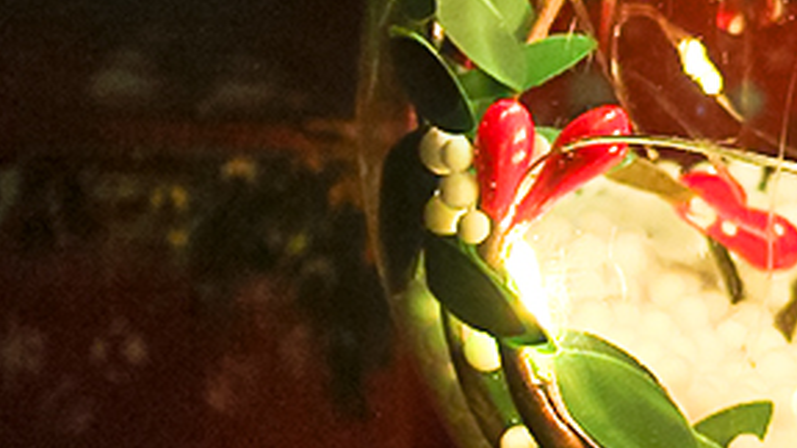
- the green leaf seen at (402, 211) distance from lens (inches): 14.6
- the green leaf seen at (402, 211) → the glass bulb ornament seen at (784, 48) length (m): 0.040
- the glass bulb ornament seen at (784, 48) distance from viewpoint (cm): 36.5
